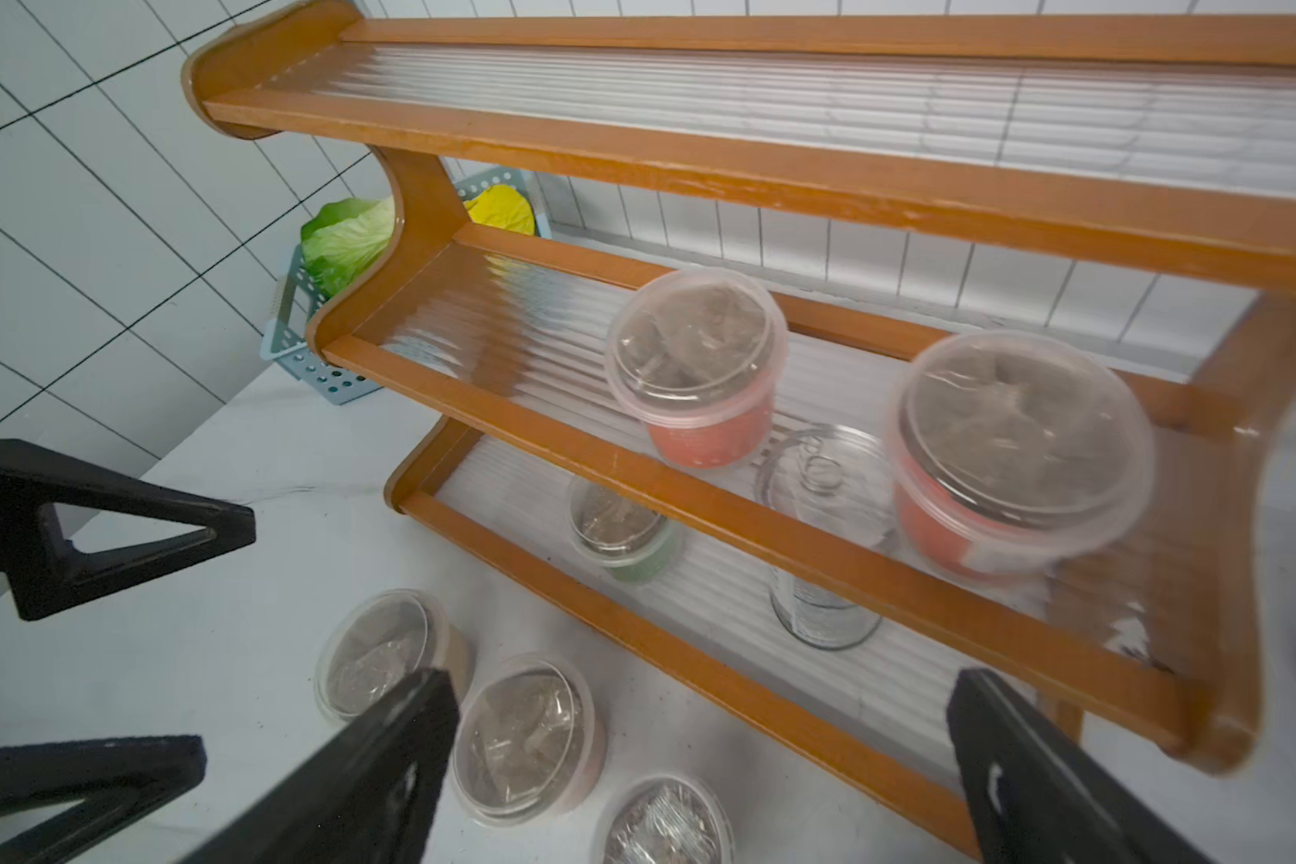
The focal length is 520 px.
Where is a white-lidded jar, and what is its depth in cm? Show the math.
Location: (699, 333)
Opposite edges: (605, 347), (776, 383)
Span in the image = sqrt((776 - 605)^2 + (383 - 347)^2) = 175 px
Real span: about 7.6 cm
Depth = focal length * real span / span in the image = 520 * 7.6 / 175 = 22.6 cm
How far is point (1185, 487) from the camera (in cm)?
20.4
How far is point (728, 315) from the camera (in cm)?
22.5
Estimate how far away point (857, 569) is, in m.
0.212
